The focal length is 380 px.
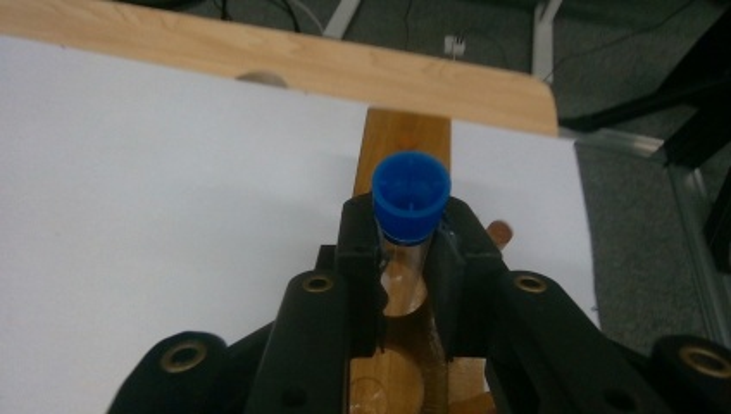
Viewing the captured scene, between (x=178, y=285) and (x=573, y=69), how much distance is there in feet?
5.006

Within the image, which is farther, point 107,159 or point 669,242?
point 669,242

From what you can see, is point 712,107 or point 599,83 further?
point 599,83

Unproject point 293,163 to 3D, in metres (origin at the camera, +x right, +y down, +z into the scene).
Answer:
(-0.046, -0.028, 0.245)

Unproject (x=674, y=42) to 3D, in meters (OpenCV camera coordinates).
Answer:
(1.226, -0.649, 1.472)

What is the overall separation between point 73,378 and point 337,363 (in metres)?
0.185

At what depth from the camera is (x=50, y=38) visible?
0.331m

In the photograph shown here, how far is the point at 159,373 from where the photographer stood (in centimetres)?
5.4

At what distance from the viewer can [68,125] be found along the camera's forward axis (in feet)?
0.828

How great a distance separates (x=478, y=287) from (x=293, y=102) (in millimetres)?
233

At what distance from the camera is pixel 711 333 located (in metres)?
0.849

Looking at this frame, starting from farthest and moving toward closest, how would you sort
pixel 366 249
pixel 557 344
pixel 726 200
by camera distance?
pixel 726 200, pixel 366 249, pixel 557 344

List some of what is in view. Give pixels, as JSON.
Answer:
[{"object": "blue-capped clear tube", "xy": [411, 200]}]

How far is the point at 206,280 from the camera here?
0.655ft

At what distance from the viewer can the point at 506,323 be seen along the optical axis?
0.067 metres

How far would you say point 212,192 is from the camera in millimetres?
230

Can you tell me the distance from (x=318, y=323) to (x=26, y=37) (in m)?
0.431

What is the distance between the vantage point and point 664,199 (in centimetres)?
105.3
